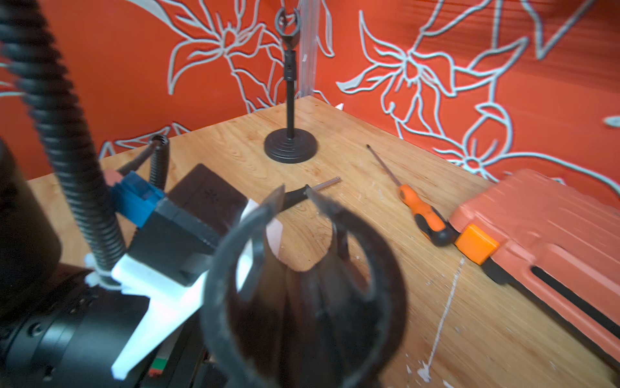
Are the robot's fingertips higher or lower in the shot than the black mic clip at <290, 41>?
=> lower
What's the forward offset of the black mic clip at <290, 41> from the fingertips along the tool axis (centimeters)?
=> 33.6
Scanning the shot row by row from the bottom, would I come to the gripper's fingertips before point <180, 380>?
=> no
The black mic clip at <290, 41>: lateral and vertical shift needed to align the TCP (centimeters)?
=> 2.3 left / 12.8 up
